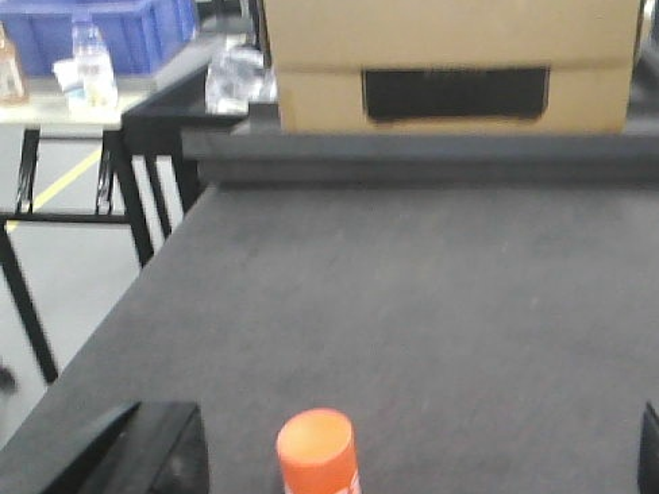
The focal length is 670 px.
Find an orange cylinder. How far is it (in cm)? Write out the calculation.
Position in the image: (320, 481)
Endpoints: (284, 485), (358, 476)
Apparent size = √((358 - 284)² + (485 - 476)²) = 75 px
Physical size ≈ 4.5 cm
Depth = focal length · physical size / apparent size = 670 · 4.5 / 75 = 40.2 cm
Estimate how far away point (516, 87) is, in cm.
86.9
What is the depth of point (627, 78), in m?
0.870
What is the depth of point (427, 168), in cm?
89.5
